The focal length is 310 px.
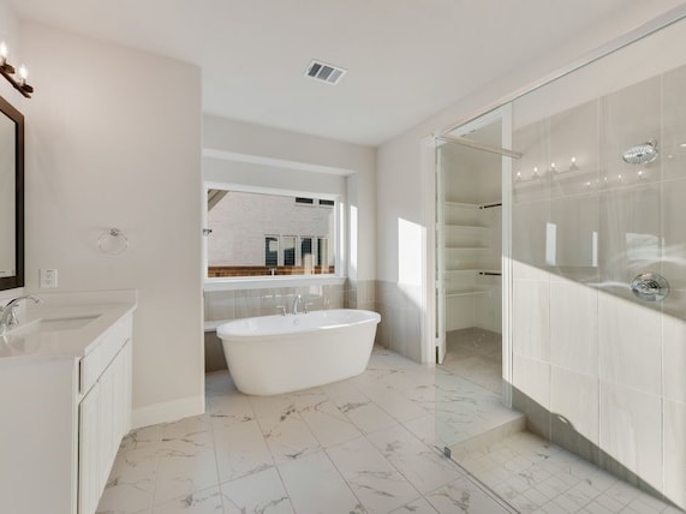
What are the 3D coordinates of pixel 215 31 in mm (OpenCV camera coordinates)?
(-808, -1444, 2010)

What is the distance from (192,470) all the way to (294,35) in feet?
8.89

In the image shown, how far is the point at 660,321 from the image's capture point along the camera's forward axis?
148cm

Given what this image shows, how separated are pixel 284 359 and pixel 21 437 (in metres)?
1.65

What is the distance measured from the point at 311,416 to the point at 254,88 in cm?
271

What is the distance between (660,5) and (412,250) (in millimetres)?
2417

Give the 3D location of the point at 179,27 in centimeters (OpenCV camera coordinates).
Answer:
(-102, -145, 198)

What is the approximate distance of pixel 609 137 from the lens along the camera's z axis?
1.68 metres

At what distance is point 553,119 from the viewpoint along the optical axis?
1.96 metres

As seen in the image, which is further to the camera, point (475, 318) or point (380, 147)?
point (380, 147)

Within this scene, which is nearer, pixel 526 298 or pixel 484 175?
pixel 526 298

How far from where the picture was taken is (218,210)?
143 inches

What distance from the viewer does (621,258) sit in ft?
5.39

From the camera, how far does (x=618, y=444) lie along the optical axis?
1.64 metres

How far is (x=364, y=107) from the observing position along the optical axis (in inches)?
116

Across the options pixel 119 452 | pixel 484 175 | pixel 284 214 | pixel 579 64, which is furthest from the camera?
pixel 284 214

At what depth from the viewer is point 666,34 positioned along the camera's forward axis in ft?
4.85

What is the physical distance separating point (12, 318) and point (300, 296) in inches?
99.5

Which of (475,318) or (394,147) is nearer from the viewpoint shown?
(475,318)

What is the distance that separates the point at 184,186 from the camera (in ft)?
7.71

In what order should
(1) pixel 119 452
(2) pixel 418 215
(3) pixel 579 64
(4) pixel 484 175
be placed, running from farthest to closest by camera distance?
(2) pixel 418 215
(4) pixel 484 175
(1) pixel 119 452
(3) pixel 579 64

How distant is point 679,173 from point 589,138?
0.50 m

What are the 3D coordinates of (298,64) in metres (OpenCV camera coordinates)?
(-0.32, -1.45, 2.32)
